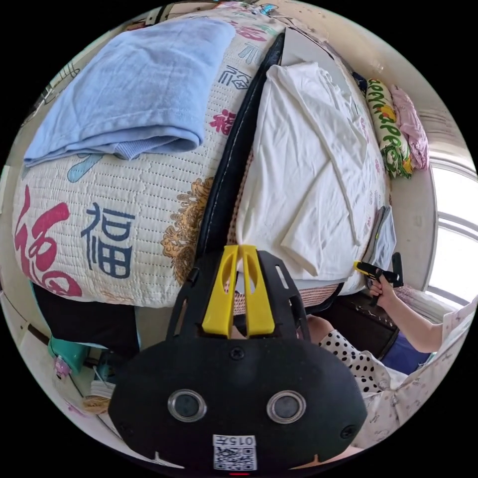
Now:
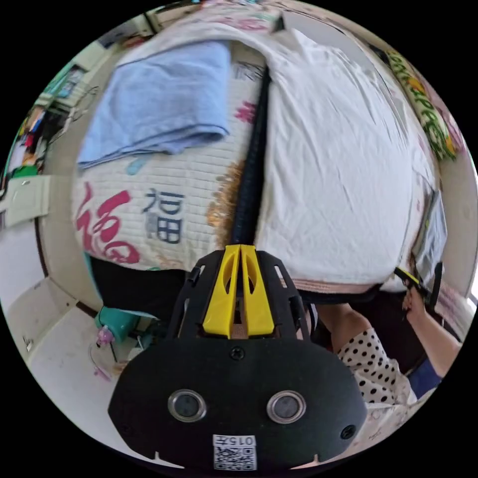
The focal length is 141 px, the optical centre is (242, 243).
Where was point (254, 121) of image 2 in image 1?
[230, 131]
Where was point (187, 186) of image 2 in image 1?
[139, 204]
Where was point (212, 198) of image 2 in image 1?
[170, 221]
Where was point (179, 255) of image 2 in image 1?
[129, 291]
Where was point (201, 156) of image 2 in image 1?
[161, 166]
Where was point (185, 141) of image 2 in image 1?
[147, 144]
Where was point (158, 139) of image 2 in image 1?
[113, 137]
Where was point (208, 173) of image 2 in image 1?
[168, 189]
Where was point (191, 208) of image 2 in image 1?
[143, 233]
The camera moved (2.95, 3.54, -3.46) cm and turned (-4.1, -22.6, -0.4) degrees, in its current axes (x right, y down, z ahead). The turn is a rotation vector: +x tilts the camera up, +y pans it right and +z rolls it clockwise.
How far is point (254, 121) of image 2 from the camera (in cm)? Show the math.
Match in image 1: (230, 131)
Lens distortion: too large to triangulate
Estimated depth ~ 20.5 cm
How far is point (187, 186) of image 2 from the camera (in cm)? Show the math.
Match in image 1: (139, 204)
Lens distortion: too large to triangulate
Estimated depth ~ 22.6 cm
